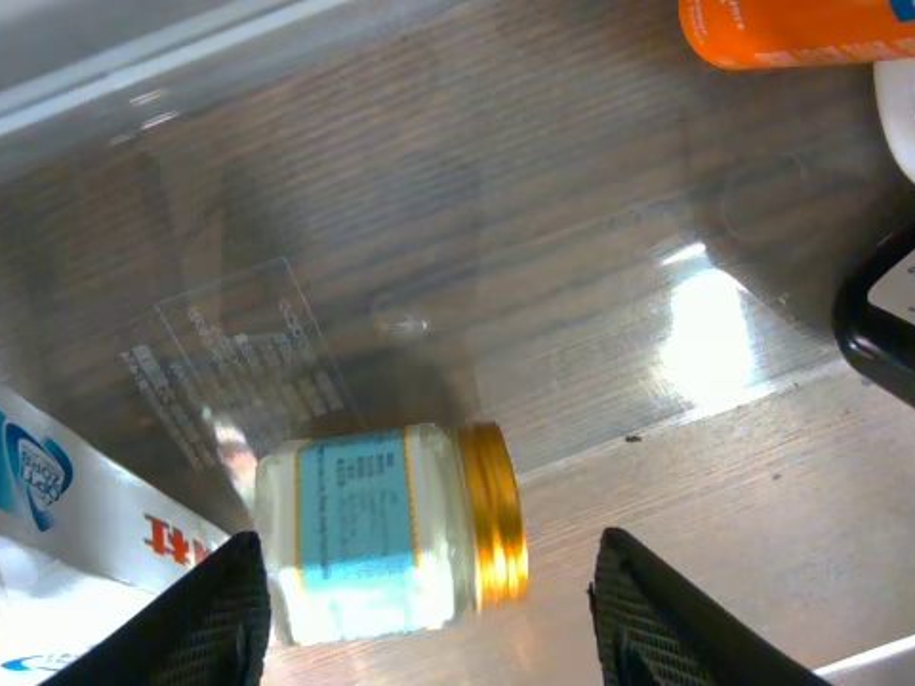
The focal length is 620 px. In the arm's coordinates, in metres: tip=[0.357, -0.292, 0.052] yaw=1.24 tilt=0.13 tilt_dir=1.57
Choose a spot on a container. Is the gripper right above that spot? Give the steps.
Container: pixel (389, 521)
Where the gripper would land: (412, 454)
Gap right in the picture ≈ -0.005 m
Gap up in the picture ≈ -0.008 m
Picture right, in the arm's axes = (cos(yaw), sin(yaw)) = (cos(1.24), sin(1.24)) = (0.325, 0.946)
Picture up, in the arm's axes = (-sin(yaw), cos(yaw)) = (-0.946, 0.325)
Move = gap right × picture right + gap up × picture up = -0.005 × (0.325, 0.946) + (-0.008) × (-0.946, 0.325) = (0.006, -0.007) m
Goal = tip + move = (0.357, -0.292) + (0.006, -0.007) = (0.363, -0.299) m
Length of the move = √(0.006² + (-0.007)²) = 0.009 m
Lined up (within 0.02 m)? 0.009 < 0.02, so yes
